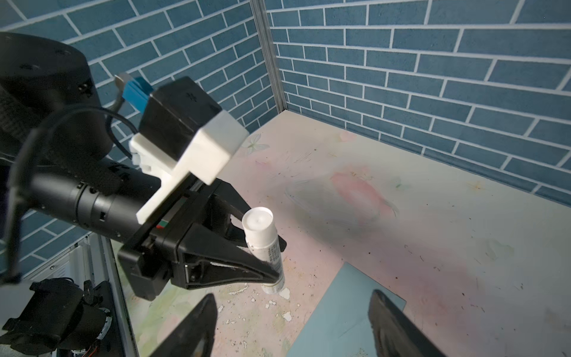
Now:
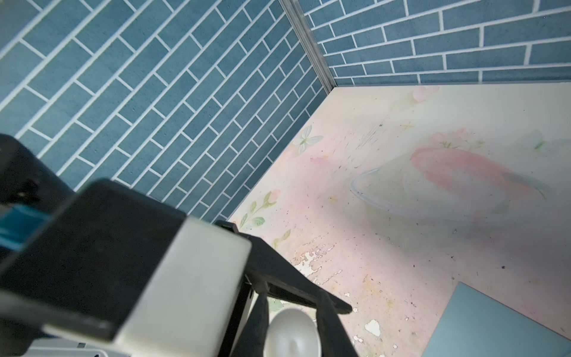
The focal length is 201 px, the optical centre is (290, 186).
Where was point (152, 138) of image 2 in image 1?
hidden
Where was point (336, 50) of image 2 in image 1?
[292, 80]
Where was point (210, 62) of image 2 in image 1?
[178, 44]
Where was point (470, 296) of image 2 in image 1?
[350, 270]
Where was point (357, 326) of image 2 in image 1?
[273, 294]
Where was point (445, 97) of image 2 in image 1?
[358, 142]
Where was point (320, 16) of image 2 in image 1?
[286, 50]
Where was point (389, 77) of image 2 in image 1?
[327, 117]
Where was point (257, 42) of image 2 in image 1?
[228, 46]
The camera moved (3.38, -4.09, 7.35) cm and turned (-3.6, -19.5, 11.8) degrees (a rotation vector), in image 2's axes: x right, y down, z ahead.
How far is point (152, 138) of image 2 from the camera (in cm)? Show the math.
In image 1: hidden, so can't triangulate
Estimated depth ≈ 52.8 cm
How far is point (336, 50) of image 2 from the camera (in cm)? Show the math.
In image 1: (292, 80)
Lens distortion: small, but non-square pixels can throw off triangulation
Estimated depth ≈ 62.6 cm
